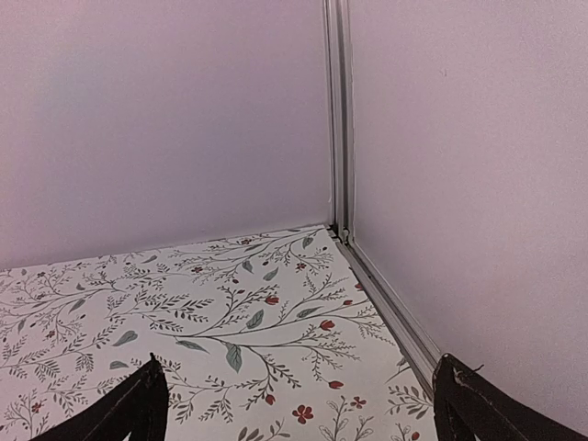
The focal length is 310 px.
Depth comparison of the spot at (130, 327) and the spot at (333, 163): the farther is the spot at (333, 163).
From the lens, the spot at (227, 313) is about 332 millimeters away.
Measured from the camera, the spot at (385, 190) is 392 millimeters away.
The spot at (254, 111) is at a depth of 446 millimeters.
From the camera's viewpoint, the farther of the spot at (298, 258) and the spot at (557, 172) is the spot at (298, 258).
